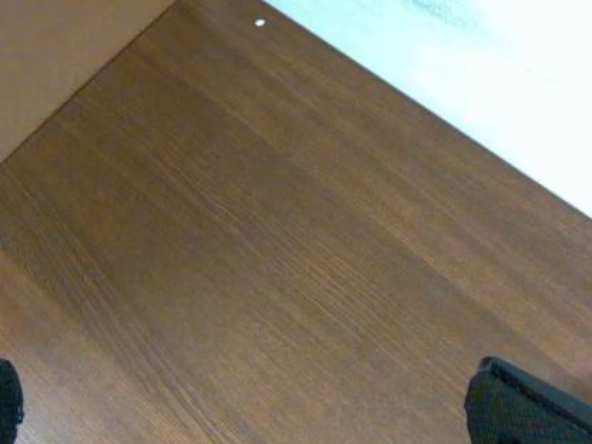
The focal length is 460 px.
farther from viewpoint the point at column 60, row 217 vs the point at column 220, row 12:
the point at column 220, row 12
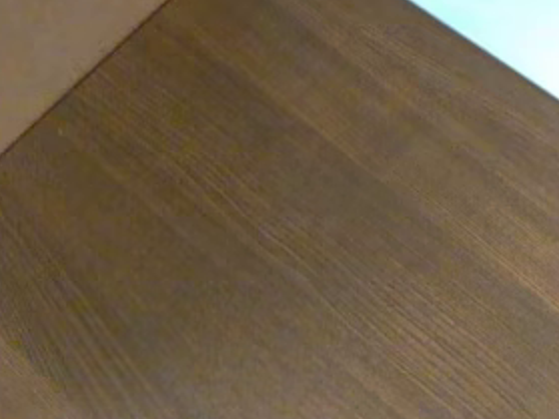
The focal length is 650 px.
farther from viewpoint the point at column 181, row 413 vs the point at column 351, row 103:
the point at column 351, row 103
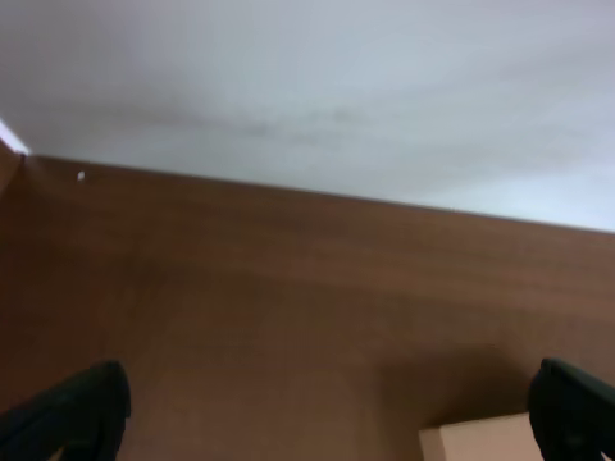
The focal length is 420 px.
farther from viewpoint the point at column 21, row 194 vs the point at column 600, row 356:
the point at column 21, row 194
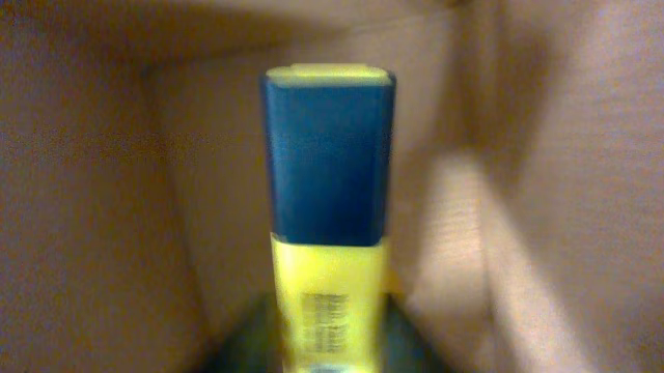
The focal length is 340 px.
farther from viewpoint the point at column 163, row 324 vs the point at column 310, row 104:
the point at column 163, row 324
